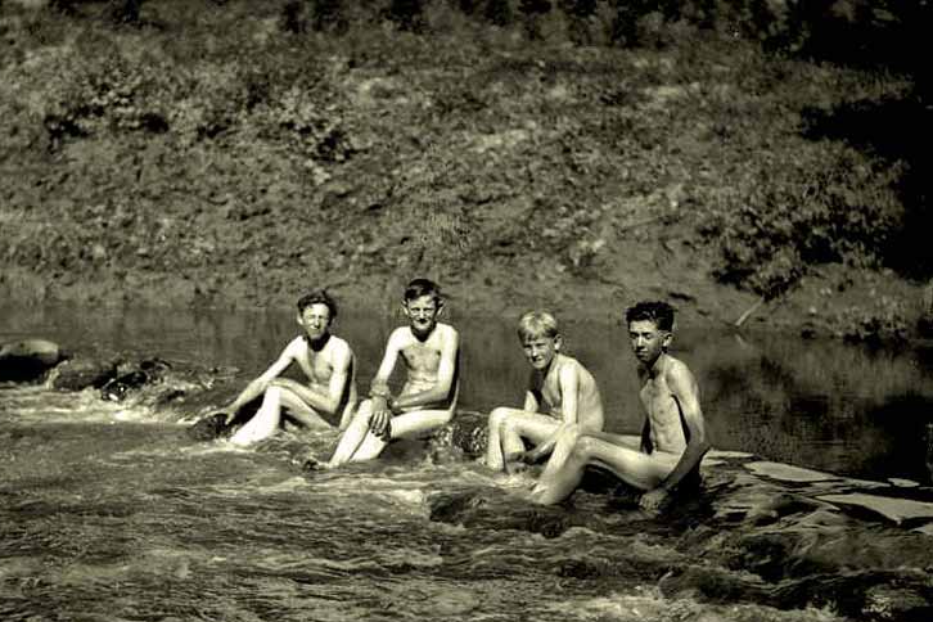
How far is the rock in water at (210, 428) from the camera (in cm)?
1164.8
